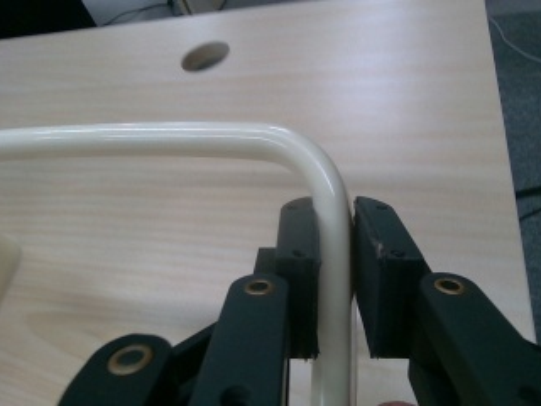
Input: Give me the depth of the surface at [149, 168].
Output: Around 11.3 inches.
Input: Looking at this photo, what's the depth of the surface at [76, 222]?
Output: Around 10.8 inches.
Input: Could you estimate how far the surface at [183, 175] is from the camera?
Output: Around 10.7 inches.
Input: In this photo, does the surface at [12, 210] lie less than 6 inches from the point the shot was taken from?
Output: No.
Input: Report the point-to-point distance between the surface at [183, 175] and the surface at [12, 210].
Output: Around 5.6 inches.
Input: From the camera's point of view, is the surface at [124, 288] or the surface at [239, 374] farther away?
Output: The surface at [124, 288].
